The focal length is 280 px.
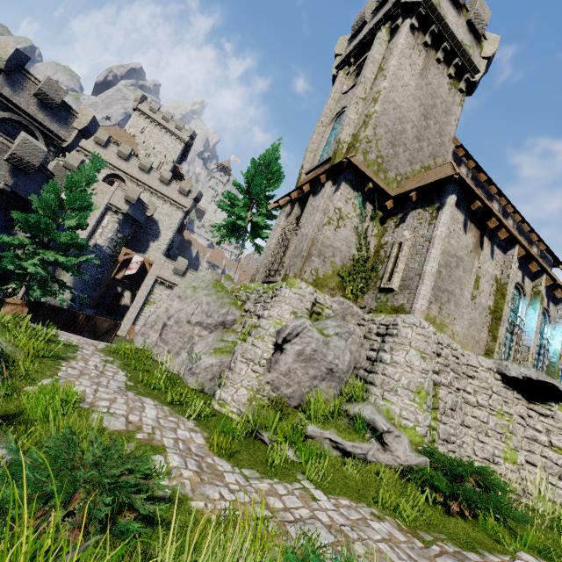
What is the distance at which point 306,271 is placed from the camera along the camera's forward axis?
11.5 metres

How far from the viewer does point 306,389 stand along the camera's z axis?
8.54 meters

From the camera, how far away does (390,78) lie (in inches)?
559

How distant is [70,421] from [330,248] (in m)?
10.0

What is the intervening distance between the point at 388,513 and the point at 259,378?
15.0 feet

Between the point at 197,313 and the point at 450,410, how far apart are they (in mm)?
10943

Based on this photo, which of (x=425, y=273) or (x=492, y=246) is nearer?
(x=425, y=273)

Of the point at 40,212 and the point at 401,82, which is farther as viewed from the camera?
the point at 40,212

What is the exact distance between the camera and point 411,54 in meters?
15.1

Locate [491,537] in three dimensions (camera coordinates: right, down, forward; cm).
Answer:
(390, 477, 521)

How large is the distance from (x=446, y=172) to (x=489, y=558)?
479 inches

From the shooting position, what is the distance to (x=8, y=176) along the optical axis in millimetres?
17312

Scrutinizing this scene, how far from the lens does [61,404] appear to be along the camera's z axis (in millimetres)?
4902

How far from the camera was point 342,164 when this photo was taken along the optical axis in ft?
38.6

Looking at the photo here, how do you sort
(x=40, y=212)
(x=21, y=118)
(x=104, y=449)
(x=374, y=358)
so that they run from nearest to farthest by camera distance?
1. (x=104, y=449)
2. (x=374, y=358)
3. (x=40, y=212)
4. (x=21, y=118)

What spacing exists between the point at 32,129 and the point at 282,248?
71.4 ft

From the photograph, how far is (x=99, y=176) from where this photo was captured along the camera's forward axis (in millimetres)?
38688

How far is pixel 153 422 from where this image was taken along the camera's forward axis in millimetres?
5773

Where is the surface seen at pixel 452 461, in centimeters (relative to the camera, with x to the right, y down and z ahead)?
(395, 415, 646)

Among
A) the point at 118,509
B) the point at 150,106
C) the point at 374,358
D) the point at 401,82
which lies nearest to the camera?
the point at 118,509

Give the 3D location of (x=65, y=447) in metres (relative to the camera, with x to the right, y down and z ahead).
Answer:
(-2.63, 2.03, 3.43)

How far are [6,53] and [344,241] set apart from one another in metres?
25.8

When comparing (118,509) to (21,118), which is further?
(21,118)
